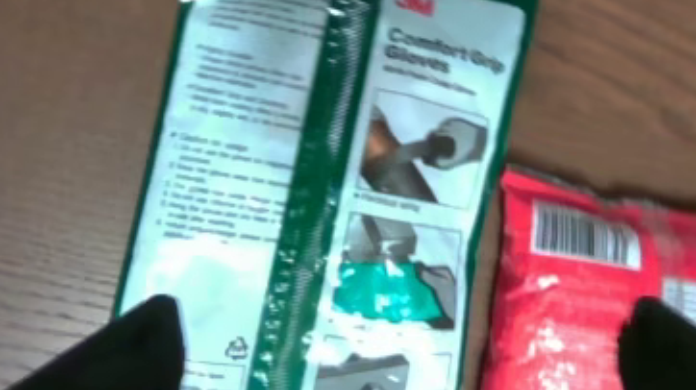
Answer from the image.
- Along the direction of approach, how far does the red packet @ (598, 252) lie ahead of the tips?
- Along the gripper's pointing direction, the red packet @ (598, 252) lies ahead of the fingertips by 12.2 centimetres.
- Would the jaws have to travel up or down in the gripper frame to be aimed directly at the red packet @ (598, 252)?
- To aim directly at the red packet @ (598, 252), the end effector must shift, in its own frame, down.
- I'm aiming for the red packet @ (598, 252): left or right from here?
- To reach the red packet @ (598, 252), the hand has to go right.
